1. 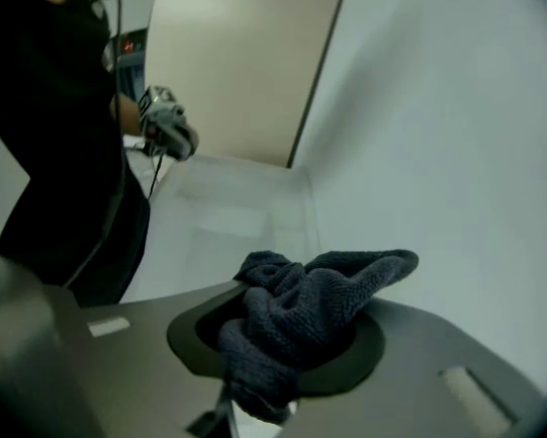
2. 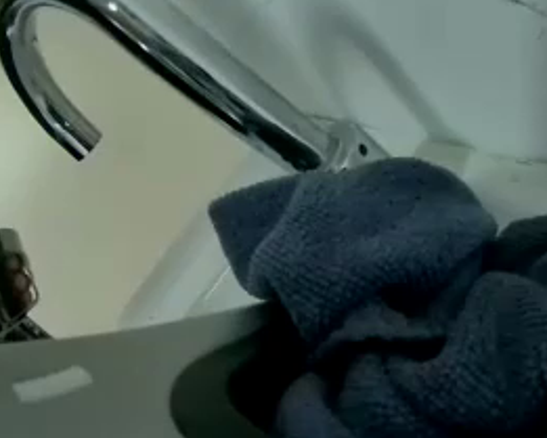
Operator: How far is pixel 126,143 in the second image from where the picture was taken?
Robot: approx. 848 millimeters
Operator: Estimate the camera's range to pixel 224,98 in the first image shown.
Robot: approx. 617 millimeters
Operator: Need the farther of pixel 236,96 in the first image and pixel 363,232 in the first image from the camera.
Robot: pixel 236,96 in the first image
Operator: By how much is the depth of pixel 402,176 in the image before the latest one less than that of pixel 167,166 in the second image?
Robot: 716 millimeters
